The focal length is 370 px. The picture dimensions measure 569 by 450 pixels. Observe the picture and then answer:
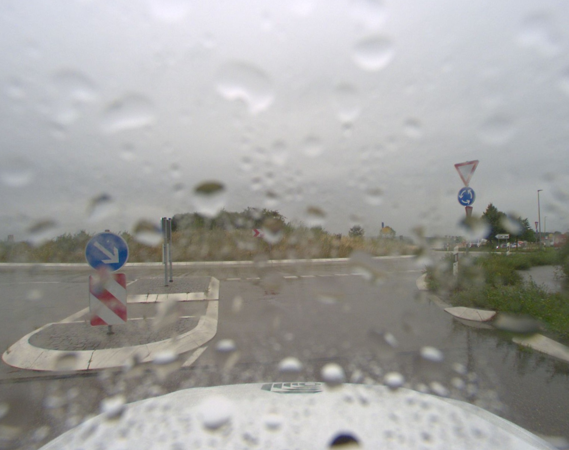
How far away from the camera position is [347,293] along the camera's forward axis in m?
10.2

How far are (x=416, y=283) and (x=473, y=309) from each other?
4964 millimetres

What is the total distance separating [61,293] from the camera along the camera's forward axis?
5.18 meters

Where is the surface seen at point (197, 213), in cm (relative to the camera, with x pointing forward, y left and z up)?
(4253, 1011, 132)

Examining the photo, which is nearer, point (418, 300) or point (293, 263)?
point (418, 300)

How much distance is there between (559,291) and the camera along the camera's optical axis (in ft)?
21.2

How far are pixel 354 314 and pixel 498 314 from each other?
261 centimetres

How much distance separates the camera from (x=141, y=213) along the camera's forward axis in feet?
18.3

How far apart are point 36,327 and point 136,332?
51.3 inches

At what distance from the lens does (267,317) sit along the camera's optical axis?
7311 millimetres

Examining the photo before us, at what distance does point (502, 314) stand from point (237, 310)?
16.9ft

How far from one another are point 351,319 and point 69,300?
15.5ft

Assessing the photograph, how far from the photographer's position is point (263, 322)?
22.2 ft

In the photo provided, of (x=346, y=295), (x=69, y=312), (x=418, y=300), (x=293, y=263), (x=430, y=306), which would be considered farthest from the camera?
(x=293, y=263)

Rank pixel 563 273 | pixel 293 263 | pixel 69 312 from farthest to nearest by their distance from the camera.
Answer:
pixel 293 263, pixel 563 273, pixel 69 312

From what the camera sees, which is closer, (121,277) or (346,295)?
(121,277)

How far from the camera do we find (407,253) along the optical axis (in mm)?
28986

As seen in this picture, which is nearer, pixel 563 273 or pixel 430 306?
pixel 430 306

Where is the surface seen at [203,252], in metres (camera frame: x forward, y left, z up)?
(22.76, 5.05, -1.71)

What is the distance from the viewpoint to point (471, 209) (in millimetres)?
11473

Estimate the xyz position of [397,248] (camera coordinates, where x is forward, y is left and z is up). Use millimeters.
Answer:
(30073, -9304, -1885)

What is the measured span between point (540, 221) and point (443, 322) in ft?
140

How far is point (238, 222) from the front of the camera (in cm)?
4062
